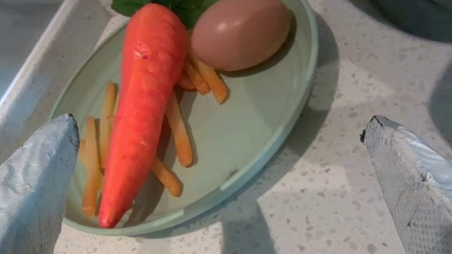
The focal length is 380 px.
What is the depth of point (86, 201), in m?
0.230
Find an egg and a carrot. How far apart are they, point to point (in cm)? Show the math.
Egg: pixel (239, 34), depth ≈ 21.5 cm
Carrot: pixel (154, 48), depth ≈ 23.3 cm
Offset in the image plane ≈ 5.0 cm
Depth offset = 23.3 − 21.5 = 1.8 cm
Straight-line distance = √(offset in the image plane² + depth offset²) = √(5.0² + 1.8²) = 5.3 cm
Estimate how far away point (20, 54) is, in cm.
34.3
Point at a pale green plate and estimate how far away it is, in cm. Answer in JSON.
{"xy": [239, 127], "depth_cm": 21.8}
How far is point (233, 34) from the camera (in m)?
0.216
